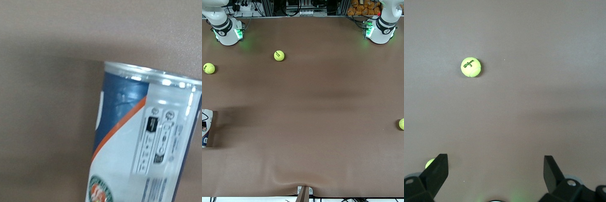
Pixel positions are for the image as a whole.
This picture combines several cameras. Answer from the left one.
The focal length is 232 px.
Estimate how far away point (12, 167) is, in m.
0.230
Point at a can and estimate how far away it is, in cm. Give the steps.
Location: (141, 188)
Opposite edges: (90, 168), (179, 181)
Span in the image = sqrt((179 - 90)**2 + (181 - 168)**2) = 90 px
Physical span ~ 6.2 cm
Distance from the camera = focal length * physical span / span in the image = 232 * 6.2 / 90 = 16.0 cm
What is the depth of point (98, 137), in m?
0.151
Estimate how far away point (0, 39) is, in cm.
19.3
